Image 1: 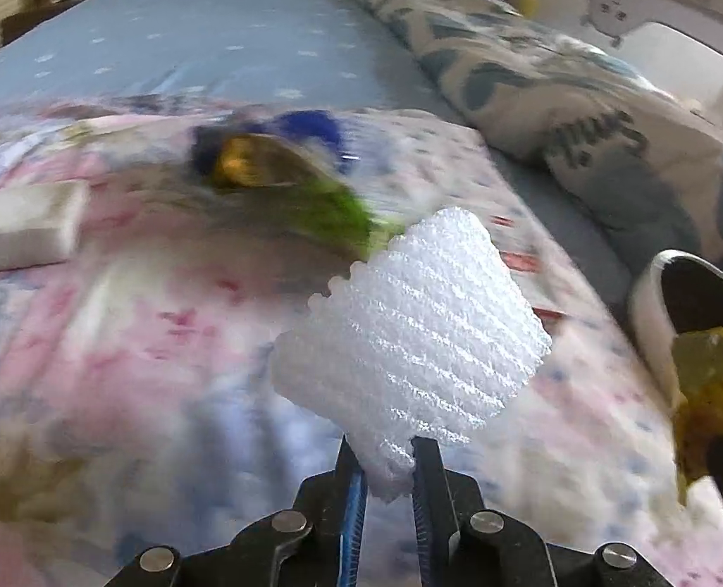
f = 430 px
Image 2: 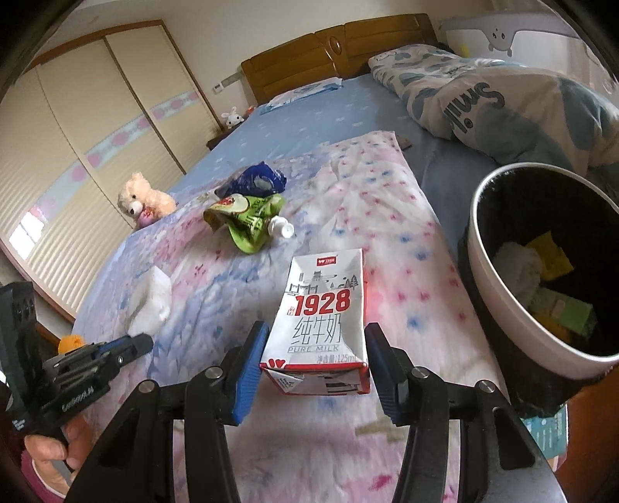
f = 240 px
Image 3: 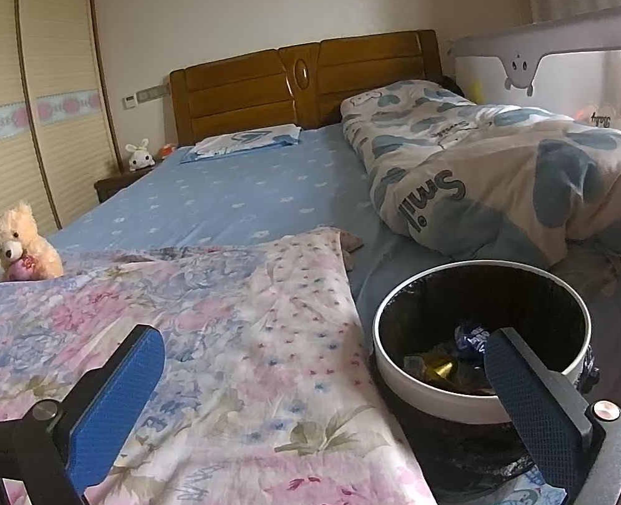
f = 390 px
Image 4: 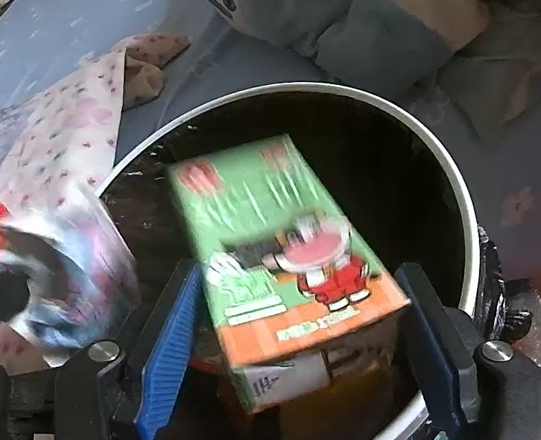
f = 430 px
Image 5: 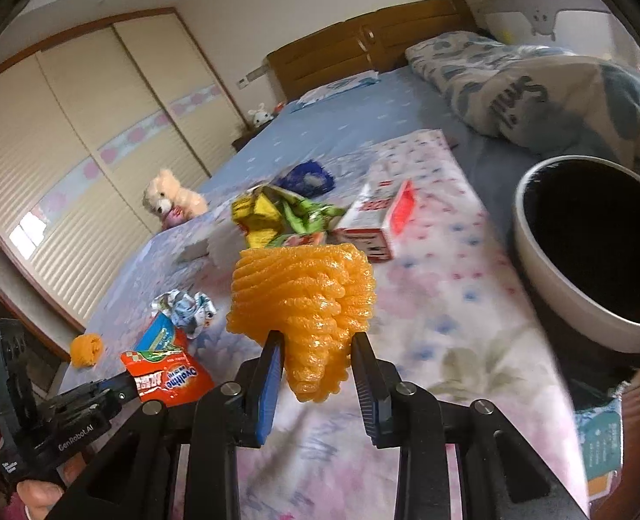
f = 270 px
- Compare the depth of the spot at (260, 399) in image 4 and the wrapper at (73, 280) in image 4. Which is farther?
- the wrapper at (73, 280) in image 4
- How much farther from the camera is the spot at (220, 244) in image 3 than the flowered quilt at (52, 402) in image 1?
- 0.710m
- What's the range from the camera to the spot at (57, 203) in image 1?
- about 0.196m
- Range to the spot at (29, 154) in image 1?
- about 0.270m
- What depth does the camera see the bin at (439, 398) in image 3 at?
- about 0.252m
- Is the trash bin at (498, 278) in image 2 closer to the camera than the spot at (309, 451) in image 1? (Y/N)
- Y
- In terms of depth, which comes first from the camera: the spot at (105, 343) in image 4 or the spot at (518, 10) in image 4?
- the spot at (105, 343) in image 4
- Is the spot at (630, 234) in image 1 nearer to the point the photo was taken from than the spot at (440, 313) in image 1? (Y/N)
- N
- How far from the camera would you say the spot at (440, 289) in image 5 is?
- about 0.171m
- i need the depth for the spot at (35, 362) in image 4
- about 0.197m
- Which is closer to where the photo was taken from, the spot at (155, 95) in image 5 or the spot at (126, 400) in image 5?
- the spot at (126, 400) in image 5
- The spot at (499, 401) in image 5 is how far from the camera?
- about 0.101m
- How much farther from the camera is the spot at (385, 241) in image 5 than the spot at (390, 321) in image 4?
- 0.106m
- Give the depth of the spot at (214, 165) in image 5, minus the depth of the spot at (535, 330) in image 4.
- 1.637m
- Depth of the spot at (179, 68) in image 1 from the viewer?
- about 0.635m
